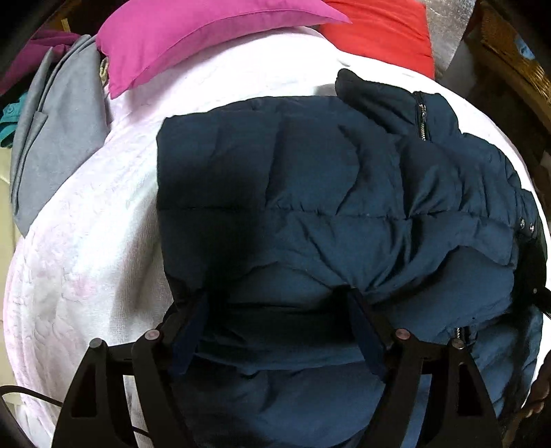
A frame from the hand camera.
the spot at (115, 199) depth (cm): 17.6
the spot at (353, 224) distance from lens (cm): 12.5
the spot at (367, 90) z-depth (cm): 16.6
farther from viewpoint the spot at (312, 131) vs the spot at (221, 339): spot at (312, 131)
